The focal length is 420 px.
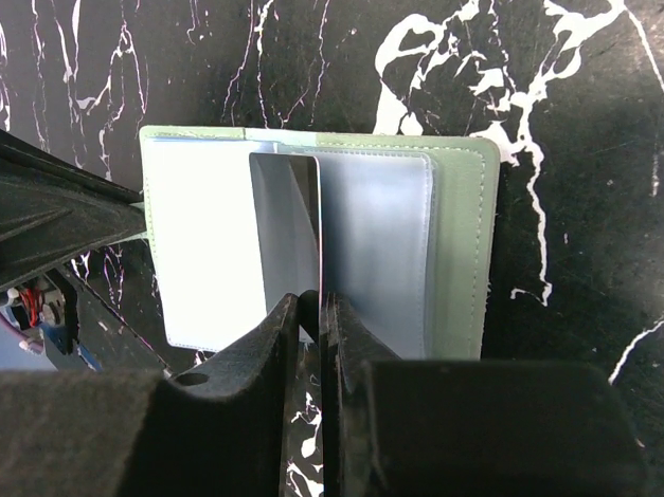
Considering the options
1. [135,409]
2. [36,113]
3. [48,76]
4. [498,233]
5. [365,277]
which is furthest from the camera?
[36,113]

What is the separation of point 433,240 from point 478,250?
0.043 feet

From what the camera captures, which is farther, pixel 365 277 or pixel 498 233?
pixel 365 277

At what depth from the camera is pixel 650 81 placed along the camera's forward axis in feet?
0.301

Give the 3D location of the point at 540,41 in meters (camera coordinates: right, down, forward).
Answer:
(0.051, -0.051, 0.102)

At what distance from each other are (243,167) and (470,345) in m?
0.102

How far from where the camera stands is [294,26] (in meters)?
0.142

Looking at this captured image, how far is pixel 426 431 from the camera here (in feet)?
0.101

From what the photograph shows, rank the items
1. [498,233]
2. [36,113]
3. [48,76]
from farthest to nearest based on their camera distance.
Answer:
[36,113] > [48,76] > [498,233]

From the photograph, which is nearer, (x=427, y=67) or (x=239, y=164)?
(x=427, y=67)

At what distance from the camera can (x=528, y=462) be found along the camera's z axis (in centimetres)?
2.9

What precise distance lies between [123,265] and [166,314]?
6.9 cm

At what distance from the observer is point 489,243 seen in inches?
4.70

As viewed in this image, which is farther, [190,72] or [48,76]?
[48,76]

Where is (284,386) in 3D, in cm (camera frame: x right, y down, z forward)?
(-1.2, 3.3, 10.0)

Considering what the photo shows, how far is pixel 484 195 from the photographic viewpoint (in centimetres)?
11.6

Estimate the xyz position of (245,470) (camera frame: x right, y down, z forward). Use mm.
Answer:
(-13, 33, 61)

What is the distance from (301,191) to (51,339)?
0.332 meters

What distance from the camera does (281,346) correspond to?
0.317 feet

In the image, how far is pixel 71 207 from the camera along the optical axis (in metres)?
0.193

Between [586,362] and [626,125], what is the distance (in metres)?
0.063

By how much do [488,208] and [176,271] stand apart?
14.3 cm

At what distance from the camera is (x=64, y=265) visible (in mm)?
322
